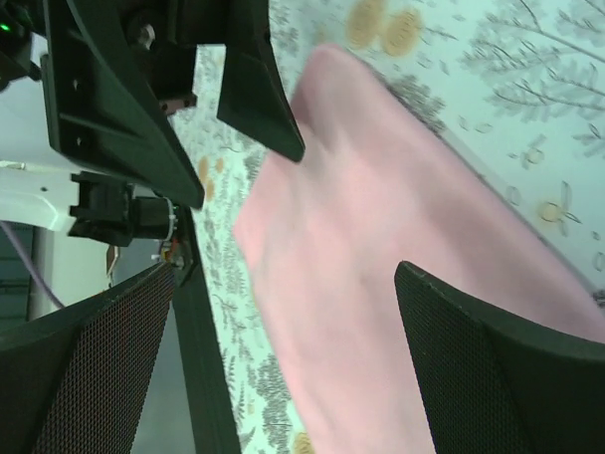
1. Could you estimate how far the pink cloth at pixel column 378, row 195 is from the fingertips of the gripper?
109 millimetres.
